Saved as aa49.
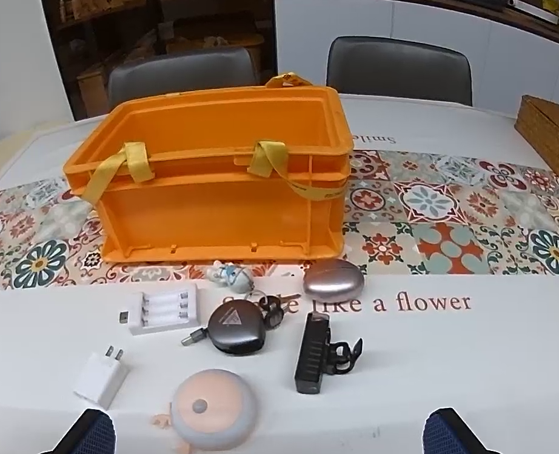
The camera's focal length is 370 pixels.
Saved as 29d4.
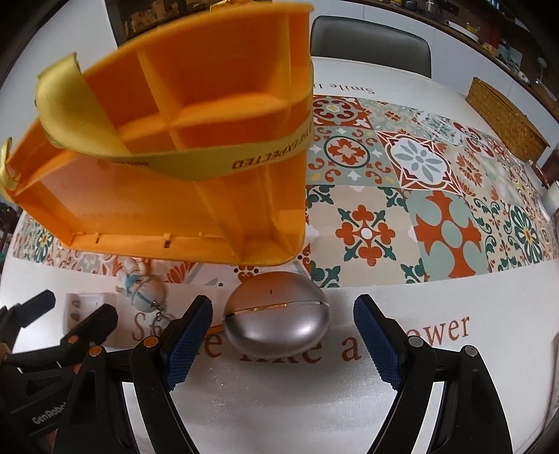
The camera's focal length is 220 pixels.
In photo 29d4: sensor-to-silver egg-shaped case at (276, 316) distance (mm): 111
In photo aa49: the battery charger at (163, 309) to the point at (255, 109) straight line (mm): 281
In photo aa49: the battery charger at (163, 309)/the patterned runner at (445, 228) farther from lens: patterned runner
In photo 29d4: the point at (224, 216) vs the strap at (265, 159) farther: point at (224, 216)
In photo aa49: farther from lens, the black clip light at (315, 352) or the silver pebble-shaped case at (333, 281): silver pebble-shaped case
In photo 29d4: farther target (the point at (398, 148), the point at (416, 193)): point at (398, 148)
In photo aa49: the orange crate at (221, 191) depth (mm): 375
